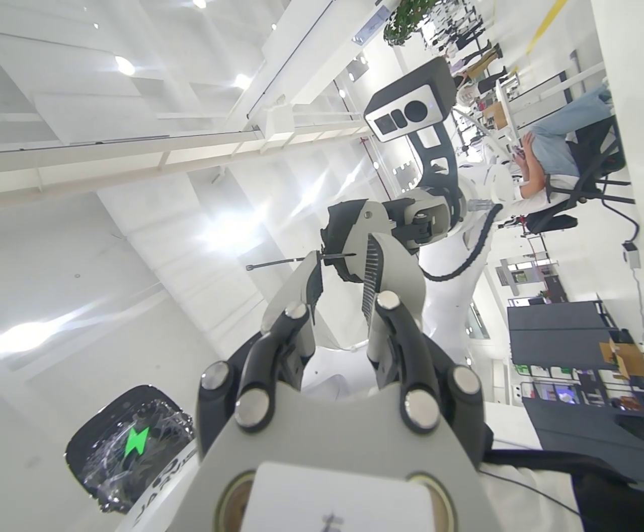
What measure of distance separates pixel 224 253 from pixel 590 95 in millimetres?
5335

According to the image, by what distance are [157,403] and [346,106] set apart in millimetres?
8128

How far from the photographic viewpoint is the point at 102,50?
2837 millimetres

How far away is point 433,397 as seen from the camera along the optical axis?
0.200 ft

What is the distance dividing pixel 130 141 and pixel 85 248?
1.891 meters

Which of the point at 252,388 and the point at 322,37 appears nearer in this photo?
the point at 252,388

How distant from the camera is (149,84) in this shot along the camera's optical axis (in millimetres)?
3434

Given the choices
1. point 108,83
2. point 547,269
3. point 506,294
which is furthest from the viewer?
point 506,294

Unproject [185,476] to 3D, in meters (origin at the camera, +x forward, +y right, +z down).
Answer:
(0.279, -0.194, 0.284)

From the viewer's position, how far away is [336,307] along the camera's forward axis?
5.480 meters

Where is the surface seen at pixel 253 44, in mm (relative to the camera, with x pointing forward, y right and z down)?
(4623, -1818, -4214)

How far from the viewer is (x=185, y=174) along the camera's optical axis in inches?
164.58

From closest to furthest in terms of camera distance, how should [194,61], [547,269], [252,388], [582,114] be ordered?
[252,388] → [582,114] → [194,61] → [547,269]

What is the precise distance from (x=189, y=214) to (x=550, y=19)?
18.609 feet

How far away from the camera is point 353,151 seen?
7079 mm

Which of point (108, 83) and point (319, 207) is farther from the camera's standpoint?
point (319, 207)

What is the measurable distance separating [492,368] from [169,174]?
26.807 ft

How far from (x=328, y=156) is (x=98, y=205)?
4.995m

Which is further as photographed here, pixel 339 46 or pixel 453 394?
pixel 339 46

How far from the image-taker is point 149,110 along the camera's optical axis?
3443 millimetres

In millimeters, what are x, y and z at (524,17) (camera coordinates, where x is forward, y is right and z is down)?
(2911, 2390, -3015)

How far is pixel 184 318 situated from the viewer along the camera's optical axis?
4244mm

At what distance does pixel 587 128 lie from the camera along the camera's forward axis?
1661mm
